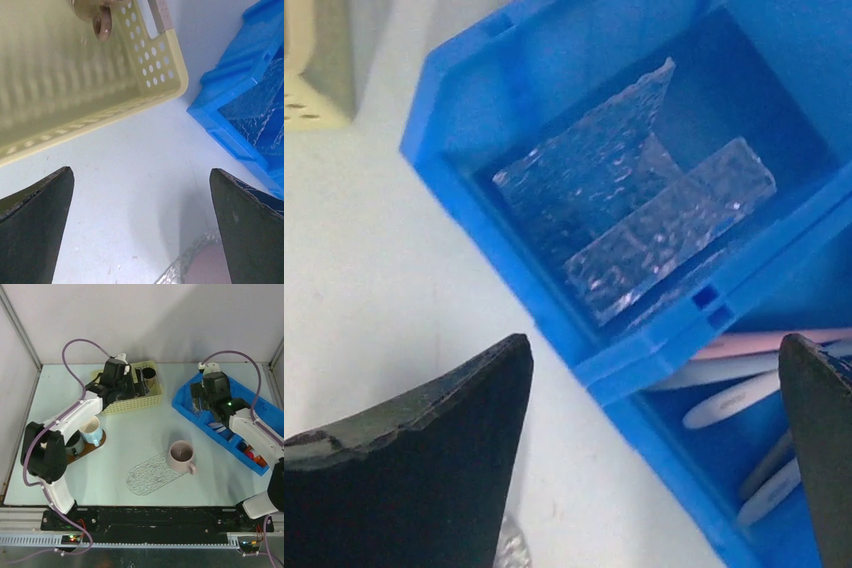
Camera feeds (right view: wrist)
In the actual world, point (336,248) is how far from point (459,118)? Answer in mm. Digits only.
124
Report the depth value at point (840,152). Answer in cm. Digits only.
30.8
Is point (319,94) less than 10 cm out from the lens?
No
